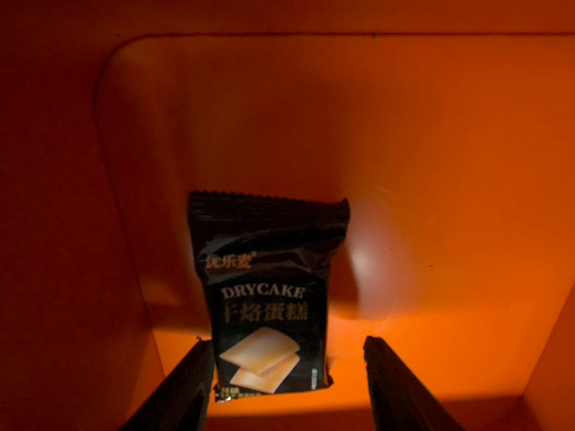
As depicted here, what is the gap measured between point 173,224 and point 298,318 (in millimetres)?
55

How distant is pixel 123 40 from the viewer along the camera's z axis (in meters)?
0.07

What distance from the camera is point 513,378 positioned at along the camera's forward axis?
12.8 centimetres

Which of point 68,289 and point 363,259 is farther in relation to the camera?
point 363,259

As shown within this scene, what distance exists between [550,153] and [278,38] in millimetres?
101

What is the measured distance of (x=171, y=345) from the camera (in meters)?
0.10

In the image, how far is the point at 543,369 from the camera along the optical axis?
123 mm

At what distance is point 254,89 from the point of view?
73 millimetres

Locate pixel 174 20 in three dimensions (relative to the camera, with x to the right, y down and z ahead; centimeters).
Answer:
(-3.1, -5.0, 6.6)

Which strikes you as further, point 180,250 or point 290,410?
point 290,410

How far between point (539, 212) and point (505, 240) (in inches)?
0.60

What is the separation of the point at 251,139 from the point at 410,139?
0.05 m

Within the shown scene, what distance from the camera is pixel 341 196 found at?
87mm

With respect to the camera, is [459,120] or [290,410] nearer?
[459,120]

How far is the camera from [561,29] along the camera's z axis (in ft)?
0.23

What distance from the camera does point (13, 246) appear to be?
0.05 m

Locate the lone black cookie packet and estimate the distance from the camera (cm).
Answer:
[265, 283], 8.5 cm

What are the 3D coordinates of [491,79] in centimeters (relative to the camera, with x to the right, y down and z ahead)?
(6.5, -4.0, 7.6)
